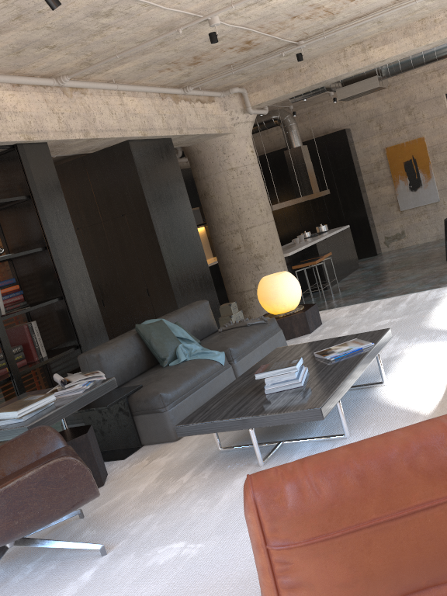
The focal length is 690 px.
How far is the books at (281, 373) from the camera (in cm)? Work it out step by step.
Edge pixels: (255, 378), (306, 367)
Actual size ≈ 31.4 cm
Apparent size = sqrt((306 - 255)^2 + (378 - 367)^2) = 52 px
Distance from the camera = focal length * actual size / apparent size = 690 * 31.4 / 52 = 416.7 cm
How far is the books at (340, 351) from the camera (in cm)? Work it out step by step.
Edge pixels: (319, 359), (370, 342)
Actual size ≈ 35.3 cm
Apparent size = sqrt((370 - 319)^2 + (359 - 342)^2) = 54 px
Distance from the camera = focal length * actual size / apparent size = 690 * 35.3 / 54 = 451.1 cm
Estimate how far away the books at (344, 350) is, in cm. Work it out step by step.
Edge pixels: (317, 358), (369, 341)
Actual size ≈ 35.8 cm
Apparent size = sqrt((369 - 317)^2 + (358 - 341)^2) = 55 px
Distance from the camera = focal length * actual size / apparent size = 690 * 35.8 / 55 = 449.1 cm
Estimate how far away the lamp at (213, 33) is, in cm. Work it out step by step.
Edge pixels: (214, 16), (215, 43)
Actual size ≈ 26.1 cm
Apparent size = sqrt((215 - 214)^2 + (43 - 16)^2) = 27 px
Distance from the camera = focal length * actual size / apparent size = 690 * 26.1 / 27 = 667.0 cm
